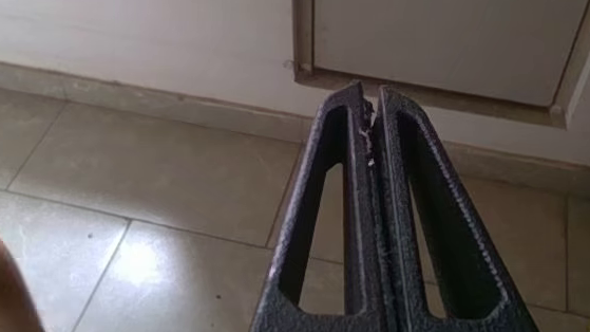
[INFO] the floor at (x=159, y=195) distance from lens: 58.5 in
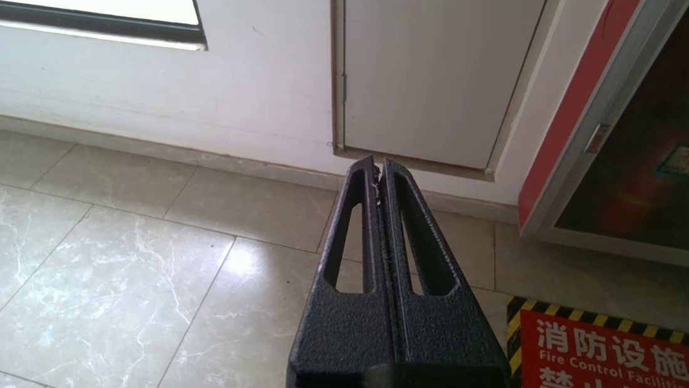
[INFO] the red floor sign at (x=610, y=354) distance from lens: 45.9 in
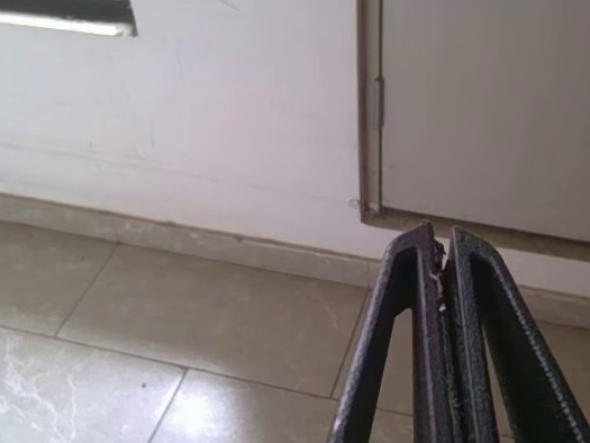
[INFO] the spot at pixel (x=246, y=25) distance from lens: 49.3 in
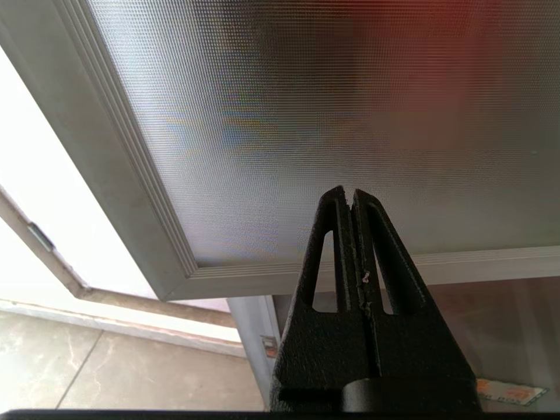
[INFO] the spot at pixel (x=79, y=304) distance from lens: 48.3 in
